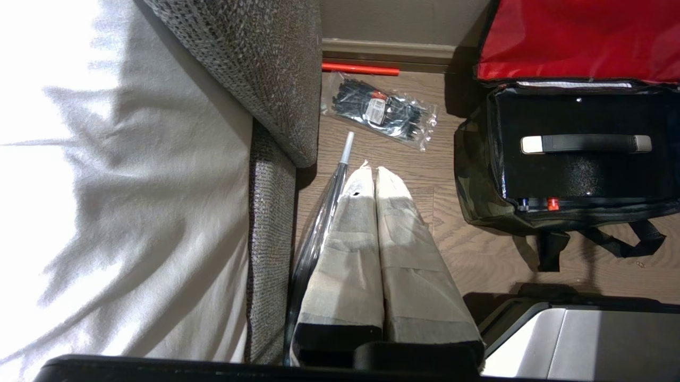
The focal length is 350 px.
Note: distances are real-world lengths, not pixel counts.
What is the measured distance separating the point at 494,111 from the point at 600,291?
0.420m

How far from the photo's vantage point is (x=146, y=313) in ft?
0.578

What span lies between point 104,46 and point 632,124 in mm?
694

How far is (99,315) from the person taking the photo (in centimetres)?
15.1

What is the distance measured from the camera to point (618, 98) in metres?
0.541

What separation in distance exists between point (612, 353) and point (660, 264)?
1.327ft

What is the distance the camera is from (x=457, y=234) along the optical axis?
669 millimetres

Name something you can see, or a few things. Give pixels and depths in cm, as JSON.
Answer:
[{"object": "bag", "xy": [473, 175], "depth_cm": 60.8}]

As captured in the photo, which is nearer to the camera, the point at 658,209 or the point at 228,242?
the point at 228,242

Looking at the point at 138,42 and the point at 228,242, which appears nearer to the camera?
the point at 138,42

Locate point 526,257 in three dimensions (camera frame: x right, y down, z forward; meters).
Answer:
(0.371, 0.121, 0.658)

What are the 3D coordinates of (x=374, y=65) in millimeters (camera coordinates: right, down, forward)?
(80, -270, 710)

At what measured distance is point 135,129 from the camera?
17.4cm

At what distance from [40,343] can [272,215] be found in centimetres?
28.2

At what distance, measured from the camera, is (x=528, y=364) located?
393 mm

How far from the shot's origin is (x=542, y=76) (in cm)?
54.6

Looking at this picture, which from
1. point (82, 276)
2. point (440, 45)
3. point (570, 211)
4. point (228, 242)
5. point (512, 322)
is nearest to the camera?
point (82, 276)

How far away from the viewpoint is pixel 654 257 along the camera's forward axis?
649 mm
